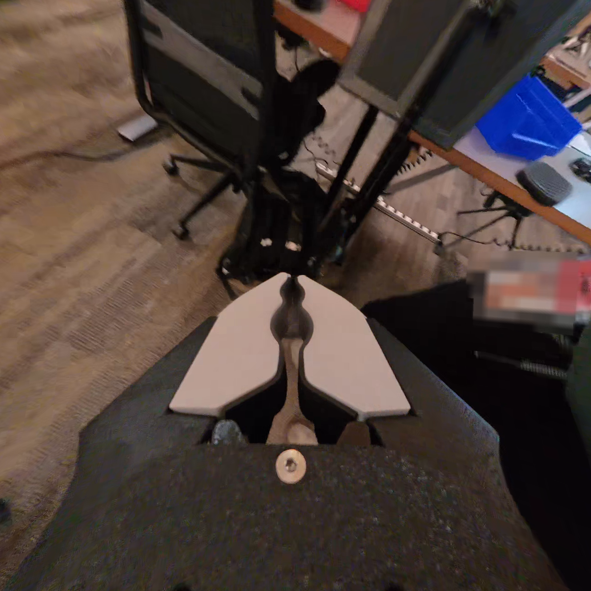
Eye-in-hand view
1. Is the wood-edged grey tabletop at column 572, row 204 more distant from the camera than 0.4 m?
Yep
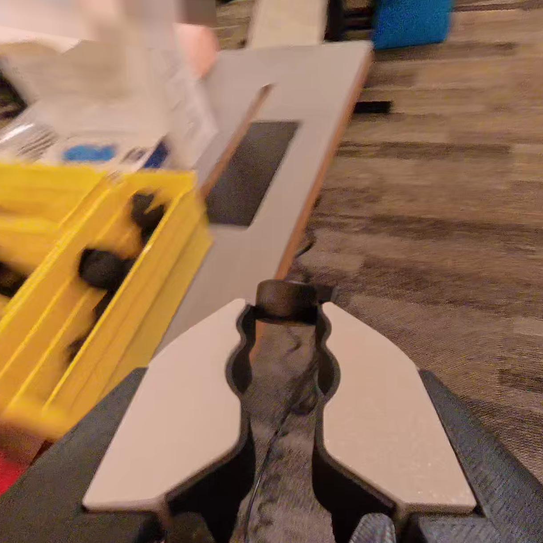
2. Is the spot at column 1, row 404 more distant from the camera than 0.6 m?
Nope
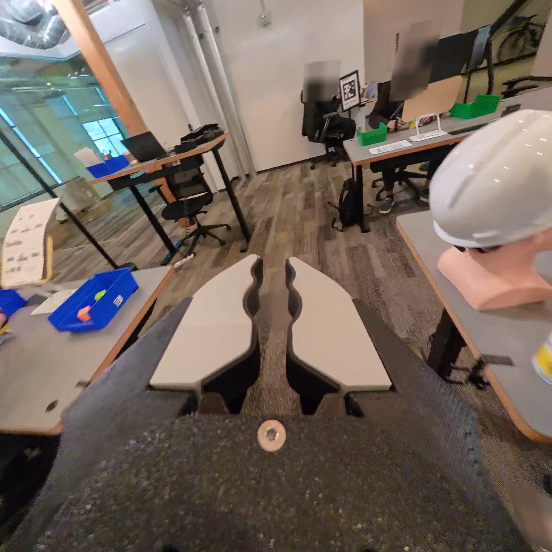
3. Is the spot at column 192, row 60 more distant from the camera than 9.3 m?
Nope
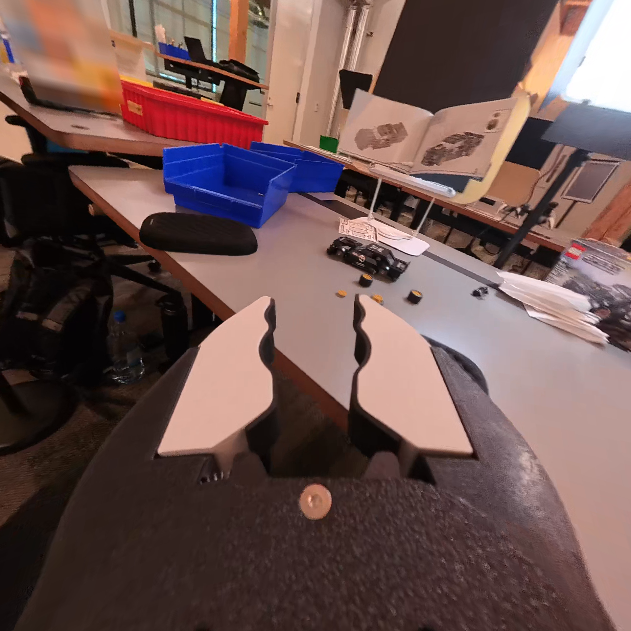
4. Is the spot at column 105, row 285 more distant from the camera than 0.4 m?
Yep
